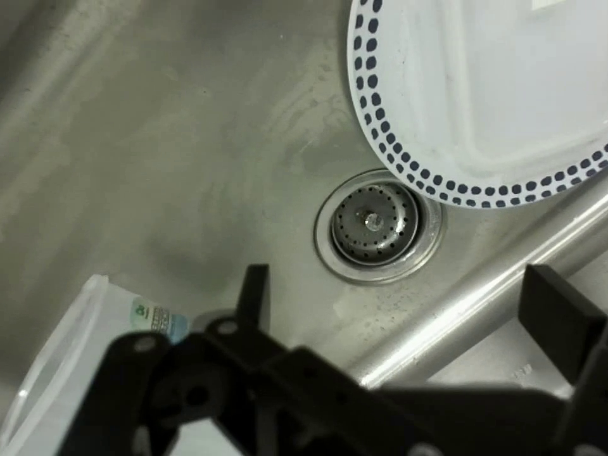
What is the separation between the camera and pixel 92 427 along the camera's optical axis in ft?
0.272

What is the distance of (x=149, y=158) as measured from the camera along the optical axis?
329mm

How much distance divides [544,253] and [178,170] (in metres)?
0.339

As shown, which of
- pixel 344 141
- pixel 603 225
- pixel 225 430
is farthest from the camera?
pixel 603 225

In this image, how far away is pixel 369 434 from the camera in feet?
0.238

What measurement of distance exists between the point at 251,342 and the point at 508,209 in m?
0.364

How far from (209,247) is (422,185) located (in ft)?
0.591

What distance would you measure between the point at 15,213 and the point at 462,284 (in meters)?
0.389

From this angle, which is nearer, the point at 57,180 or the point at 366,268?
the point at 57,180

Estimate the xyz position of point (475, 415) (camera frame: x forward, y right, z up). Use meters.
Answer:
(0.088, 0.032, -0.035)

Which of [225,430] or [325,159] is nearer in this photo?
[225,430]

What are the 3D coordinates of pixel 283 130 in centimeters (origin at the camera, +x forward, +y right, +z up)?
(34.6, -1.5, 7.2)

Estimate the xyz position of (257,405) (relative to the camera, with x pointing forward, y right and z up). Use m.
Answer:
(0.096, -0.010, -0.037)

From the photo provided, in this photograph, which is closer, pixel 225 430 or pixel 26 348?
pixel 225 430

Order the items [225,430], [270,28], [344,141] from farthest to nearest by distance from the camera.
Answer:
1. [344,141]
2. [270,28]
3. [225,430]

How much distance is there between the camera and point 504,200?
1.298 ft

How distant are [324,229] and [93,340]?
0.197 meters

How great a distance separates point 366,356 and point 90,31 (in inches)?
15.31

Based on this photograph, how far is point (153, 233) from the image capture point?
1.182 ft

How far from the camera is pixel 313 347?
1.565 feet

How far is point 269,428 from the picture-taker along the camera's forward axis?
0.320ft

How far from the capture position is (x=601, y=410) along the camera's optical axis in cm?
7.9

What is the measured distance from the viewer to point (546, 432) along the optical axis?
83 millimetres
